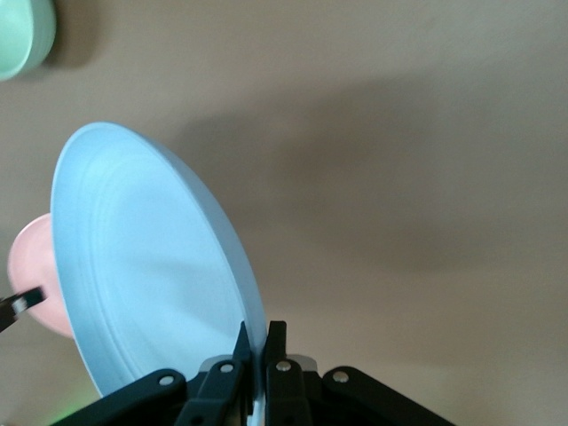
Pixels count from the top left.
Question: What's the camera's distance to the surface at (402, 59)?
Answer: 30.5 centimeters

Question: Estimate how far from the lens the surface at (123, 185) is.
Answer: 20.3 centimeters

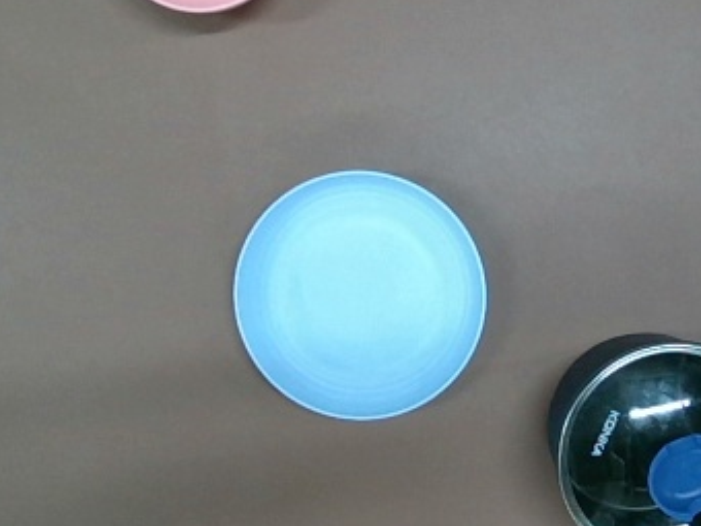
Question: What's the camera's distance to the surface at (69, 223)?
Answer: 67.2 centimeters

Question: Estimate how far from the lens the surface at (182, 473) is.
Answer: 67.2 centimeters

